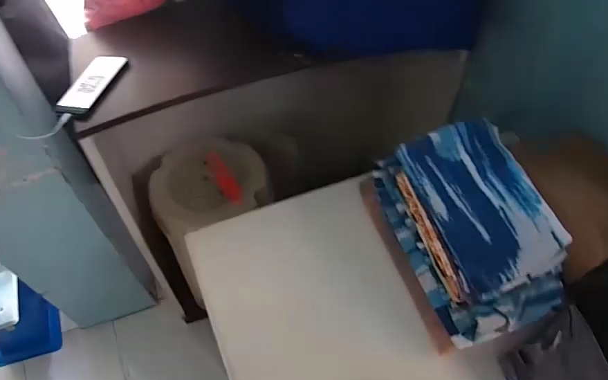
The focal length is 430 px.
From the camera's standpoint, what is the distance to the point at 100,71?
0.698 meters

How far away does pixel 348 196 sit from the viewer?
77.4 centimetres

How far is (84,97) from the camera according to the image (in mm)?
657

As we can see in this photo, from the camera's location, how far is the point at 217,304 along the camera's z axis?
2.178 feet

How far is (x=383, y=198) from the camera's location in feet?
2.322

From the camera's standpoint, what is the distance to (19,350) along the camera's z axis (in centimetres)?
119.1

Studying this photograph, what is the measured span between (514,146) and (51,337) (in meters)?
1.566

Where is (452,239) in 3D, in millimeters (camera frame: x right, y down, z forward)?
(205, 61, 557)

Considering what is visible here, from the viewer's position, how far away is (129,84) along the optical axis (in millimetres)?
696

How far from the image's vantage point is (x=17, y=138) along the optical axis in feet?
2.127

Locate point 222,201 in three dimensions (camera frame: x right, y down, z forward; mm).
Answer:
(-203, 27, 1059)

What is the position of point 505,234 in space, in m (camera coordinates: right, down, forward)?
(0.284, 0.052, 0.547)

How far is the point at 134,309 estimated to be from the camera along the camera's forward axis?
133.8 centimetres

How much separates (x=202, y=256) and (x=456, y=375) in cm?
47.5
